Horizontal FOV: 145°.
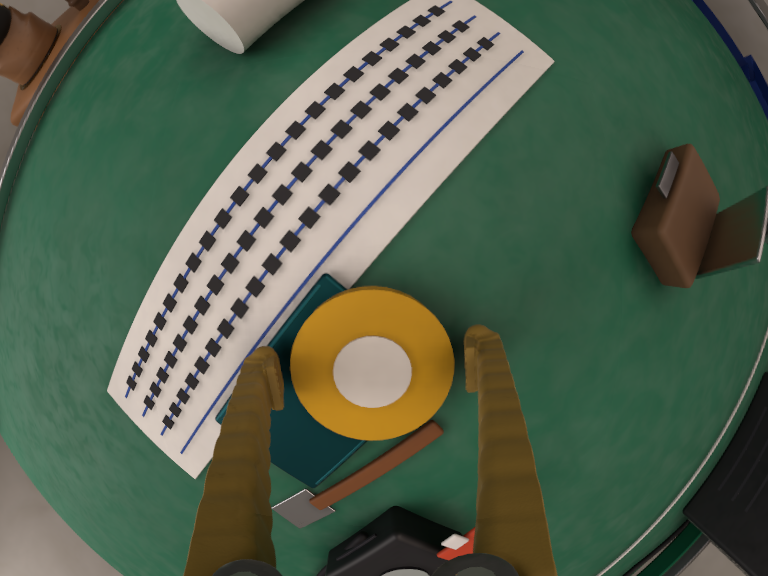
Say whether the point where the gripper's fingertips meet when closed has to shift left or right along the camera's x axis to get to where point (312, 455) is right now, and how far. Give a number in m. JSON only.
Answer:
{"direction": "left", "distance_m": 0.056}

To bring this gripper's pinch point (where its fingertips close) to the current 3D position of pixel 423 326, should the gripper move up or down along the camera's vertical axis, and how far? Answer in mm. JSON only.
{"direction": "up", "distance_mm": 30}

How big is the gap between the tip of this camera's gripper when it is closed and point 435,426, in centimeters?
8.5

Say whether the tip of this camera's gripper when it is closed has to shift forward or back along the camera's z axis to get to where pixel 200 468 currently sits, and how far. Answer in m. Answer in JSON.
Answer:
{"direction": "forward", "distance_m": 0.023}

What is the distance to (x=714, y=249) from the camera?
18.4 cm

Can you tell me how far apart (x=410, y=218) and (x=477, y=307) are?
0.296ft

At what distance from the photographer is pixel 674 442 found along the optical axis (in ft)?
0.897

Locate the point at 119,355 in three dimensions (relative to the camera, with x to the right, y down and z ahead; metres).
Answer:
(-0.286, 0.073, 0.234)

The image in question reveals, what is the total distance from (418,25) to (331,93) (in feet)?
0.377

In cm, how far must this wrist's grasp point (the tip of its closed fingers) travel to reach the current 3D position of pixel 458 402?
9.0

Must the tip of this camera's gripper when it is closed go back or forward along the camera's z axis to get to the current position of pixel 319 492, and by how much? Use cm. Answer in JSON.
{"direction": "forward", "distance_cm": 3.0}

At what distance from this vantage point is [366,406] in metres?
0.212

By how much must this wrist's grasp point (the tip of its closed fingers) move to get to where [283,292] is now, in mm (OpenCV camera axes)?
(-71, -53, 6)

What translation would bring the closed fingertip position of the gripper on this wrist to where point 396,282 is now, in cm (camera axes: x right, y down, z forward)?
(1.9, -6.1, 1.0)

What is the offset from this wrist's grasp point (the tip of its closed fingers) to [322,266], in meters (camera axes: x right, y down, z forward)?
(-0.038, -0.073, 0.004)

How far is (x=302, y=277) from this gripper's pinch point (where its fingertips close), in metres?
0.085

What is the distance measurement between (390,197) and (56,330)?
46.2 cm

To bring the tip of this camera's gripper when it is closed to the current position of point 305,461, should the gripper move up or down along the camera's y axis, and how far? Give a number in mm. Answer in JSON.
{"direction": "down", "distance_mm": 104}

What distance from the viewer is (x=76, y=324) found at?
0.232 meters

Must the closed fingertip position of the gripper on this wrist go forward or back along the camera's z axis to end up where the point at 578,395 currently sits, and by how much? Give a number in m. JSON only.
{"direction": "forward", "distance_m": 0.027}
